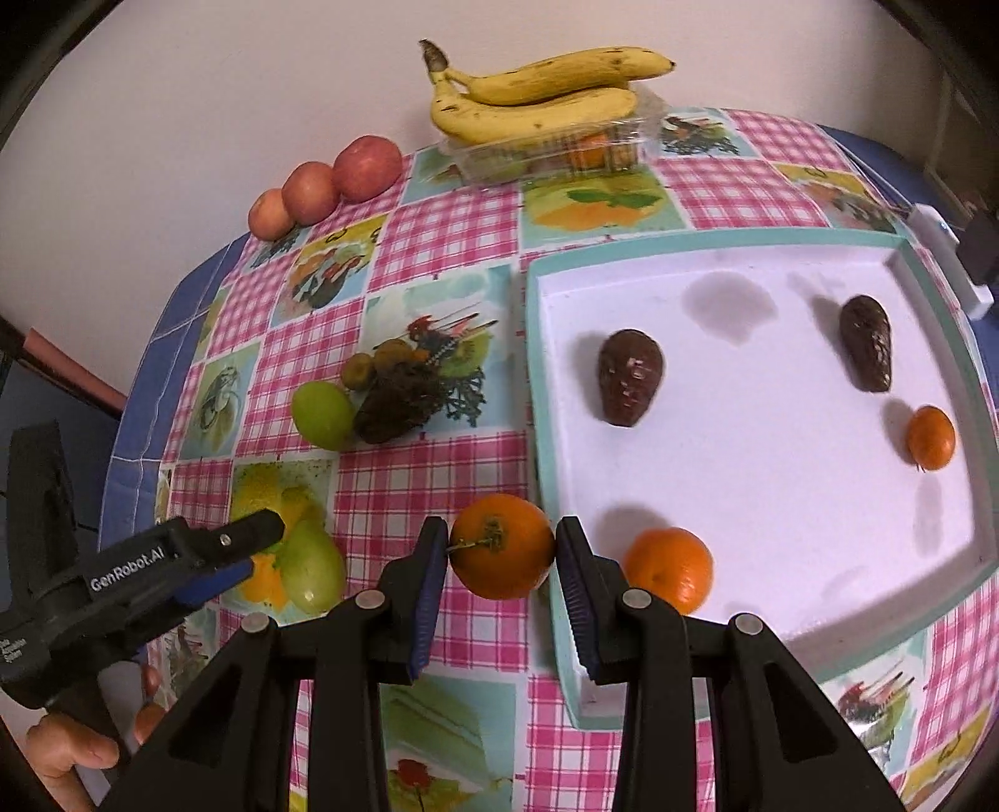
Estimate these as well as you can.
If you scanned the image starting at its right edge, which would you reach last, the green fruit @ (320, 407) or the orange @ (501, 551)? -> the green fruit
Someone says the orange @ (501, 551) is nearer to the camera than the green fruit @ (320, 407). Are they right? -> yes
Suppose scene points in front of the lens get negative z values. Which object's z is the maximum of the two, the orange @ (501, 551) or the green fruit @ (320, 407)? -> the orange
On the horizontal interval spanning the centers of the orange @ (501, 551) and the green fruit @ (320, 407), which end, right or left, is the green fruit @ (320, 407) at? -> left
